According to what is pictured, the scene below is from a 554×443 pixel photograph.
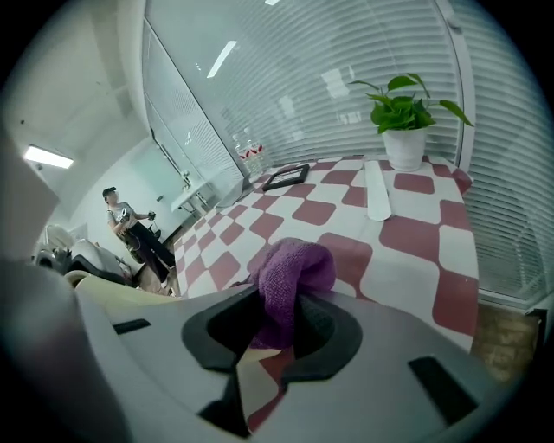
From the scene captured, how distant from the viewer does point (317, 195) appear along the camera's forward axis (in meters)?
0.298

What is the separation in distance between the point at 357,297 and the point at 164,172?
394.2 cm

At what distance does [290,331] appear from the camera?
0.079 metres

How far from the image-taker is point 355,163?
1.057 feet

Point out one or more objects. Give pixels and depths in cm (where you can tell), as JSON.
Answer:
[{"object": "black tray", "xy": [285, 177], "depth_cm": 44.0}, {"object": "purple cloth", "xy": [293, 276], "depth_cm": 8.2}, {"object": "potted plant", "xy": [402, 121]}]

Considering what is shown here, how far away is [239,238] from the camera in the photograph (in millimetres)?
312

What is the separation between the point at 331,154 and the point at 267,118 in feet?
1.022

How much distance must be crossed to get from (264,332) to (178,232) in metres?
3.995

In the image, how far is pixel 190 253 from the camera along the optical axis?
1.220ft

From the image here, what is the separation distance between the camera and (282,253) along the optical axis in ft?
0.298

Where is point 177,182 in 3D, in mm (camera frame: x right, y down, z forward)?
(-2456, -912, 2841)

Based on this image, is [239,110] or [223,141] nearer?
[239,110]

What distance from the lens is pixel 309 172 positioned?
411 millimetres

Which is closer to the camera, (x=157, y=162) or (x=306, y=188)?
(x=306, y=188)

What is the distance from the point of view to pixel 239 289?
87 millimetres

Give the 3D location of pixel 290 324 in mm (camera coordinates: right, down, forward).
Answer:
(12, 77, 79)

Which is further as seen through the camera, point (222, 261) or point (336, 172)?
point (336, 172)

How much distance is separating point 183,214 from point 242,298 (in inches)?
152.52
